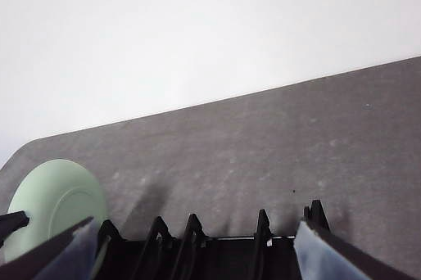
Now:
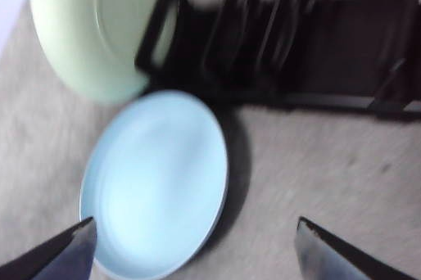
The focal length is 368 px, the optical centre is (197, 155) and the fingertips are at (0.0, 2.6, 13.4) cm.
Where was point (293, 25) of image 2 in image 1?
[192, 257]
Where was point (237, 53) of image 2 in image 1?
[154, 277]
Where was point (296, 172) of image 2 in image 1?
out of view
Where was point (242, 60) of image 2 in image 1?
out of view
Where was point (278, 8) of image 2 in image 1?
[184, 245]
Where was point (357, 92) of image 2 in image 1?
out of view
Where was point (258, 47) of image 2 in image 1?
[169, 271]
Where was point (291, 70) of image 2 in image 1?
out of view
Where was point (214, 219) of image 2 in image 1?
out of view
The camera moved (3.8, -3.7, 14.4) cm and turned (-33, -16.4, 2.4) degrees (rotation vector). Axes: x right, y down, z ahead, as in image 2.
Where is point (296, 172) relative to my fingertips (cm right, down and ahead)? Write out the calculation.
In image 1: out of view, so can't triangulate
Depth: about 31.5 cm
Right of the camera = (x - centre x) * depth / focal length = (296 - 197) * 31.5 / 368 = 8.5 cm
Down from the camera = (y - centre y) * depth / focal length = (172 - 155) * 31.5 / 368 = 1.5 cm
Offset = (right, down, depth) - fingertips = (8.5, 1.5, 31.5) - (0.0, 2.6, 13.4) = (8.5, -1.1, 18.1) cm
Between the fingers? no
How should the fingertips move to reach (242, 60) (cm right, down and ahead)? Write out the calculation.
In image 1: out of view, so can't triangulate
Depth: about 35.4 cm
Right of the camera = (x - centre x) * depth / focal length = (242 - 197) * 35.4 / 368 = 4.3 cm
Down from the camera = (y - centre y) * depth / focal length = (60 - 155) * 35.4 / 368 = -9.1 cm
Offset = (right, down, depth) - fingertips = (4.3, -9.1, 35.4) - (0.0, 2.6, 13.4) = (4.3, -11.7, 22.0) cm
Between the fingers? no
